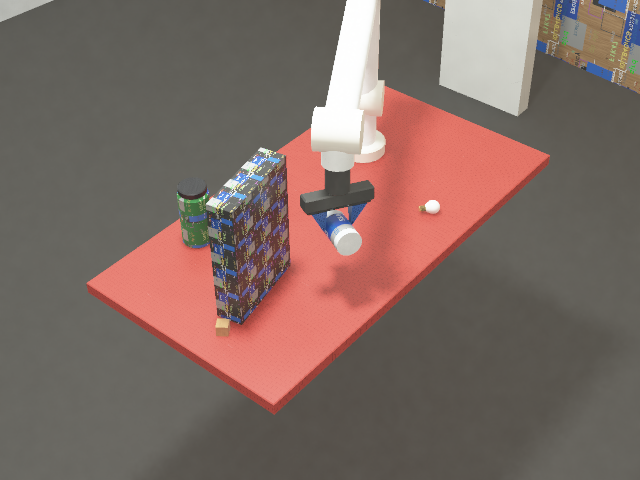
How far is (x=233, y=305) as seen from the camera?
203.6 cm

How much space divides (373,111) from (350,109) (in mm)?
470

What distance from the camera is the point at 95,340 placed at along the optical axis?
322.2 cm

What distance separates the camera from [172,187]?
3806mm

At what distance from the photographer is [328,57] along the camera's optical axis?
4491mm

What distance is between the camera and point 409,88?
14.096 feet

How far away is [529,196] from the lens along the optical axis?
374.4 cm

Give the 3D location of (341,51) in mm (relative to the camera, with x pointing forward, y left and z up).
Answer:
(2029, -42, 369)

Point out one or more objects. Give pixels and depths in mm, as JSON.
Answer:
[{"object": "box", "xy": [249, 234], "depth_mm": 1966}, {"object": "bottle", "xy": [342, 233], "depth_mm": 1992}]

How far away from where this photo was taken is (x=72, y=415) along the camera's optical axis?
2996 mm

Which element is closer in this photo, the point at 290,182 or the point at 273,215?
the point at 273,215

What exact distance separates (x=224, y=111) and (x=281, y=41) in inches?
23.31

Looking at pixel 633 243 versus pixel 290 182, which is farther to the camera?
pixel 633 243

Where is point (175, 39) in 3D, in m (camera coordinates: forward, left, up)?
(4.621, 0.644, 0.893)

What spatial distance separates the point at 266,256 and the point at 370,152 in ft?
1.644

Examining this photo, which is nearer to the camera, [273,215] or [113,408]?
[273,215]

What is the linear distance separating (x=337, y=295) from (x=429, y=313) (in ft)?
4.002

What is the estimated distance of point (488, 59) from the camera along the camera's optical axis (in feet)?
13.360
